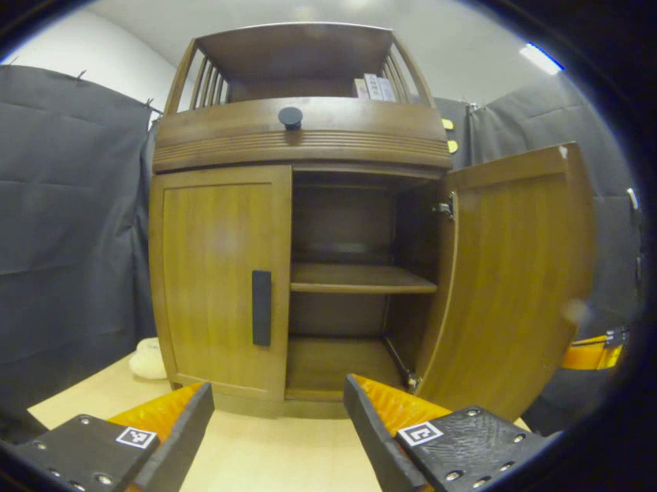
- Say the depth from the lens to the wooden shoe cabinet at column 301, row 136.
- Approx. 37.4 centimeters.
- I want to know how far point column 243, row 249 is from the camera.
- Approx. 38.4 centimeters.
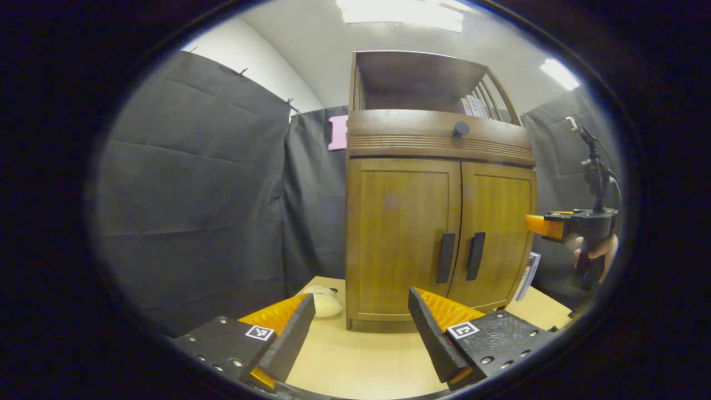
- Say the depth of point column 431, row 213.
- Approx. 41.4 centimeters.
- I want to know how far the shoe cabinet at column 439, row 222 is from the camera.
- Approx. 41.0 centimeters.
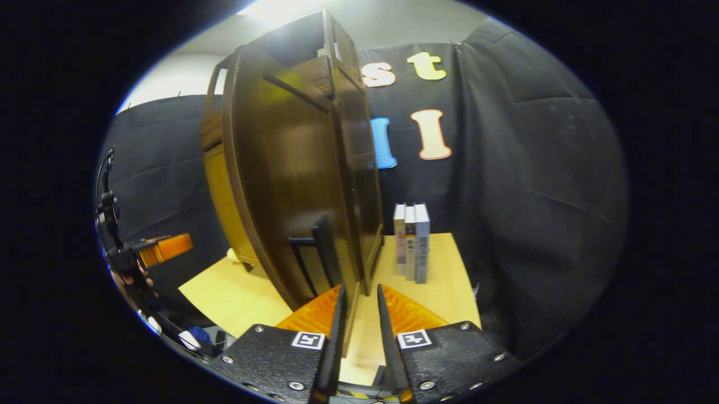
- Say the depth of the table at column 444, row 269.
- Approx. 53.9 centimeters.
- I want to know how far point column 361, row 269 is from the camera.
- Approx. 44.8 centimeters.
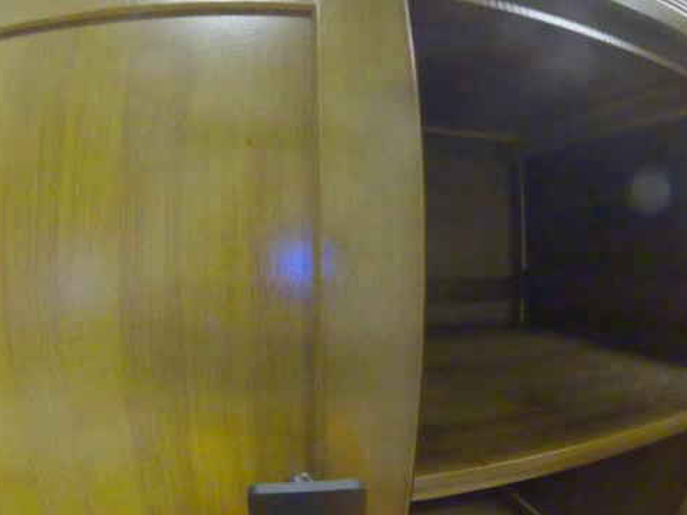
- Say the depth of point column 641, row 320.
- Approx. 34.4 centimeters.
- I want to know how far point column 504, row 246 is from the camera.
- Approx. 52.2 centimeters.
